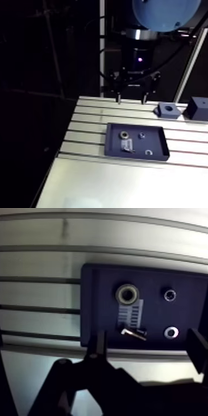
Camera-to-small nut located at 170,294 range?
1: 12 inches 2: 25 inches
1: 12 inches
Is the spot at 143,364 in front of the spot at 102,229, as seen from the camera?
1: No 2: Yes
1: No
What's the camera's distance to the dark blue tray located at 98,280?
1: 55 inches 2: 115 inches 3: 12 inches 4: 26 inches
3: 12 inches
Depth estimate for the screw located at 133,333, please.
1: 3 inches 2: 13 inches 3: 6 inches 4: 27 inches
2: 13 inches
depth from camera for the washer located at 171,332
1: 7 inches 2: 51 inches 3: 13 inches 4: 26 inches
3: 13 inches
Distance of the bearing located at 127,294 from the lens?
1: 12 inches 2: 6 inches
1: 12 inches
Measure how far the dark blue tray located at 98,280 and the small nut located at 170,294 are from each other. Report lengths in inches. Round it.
4 inches.
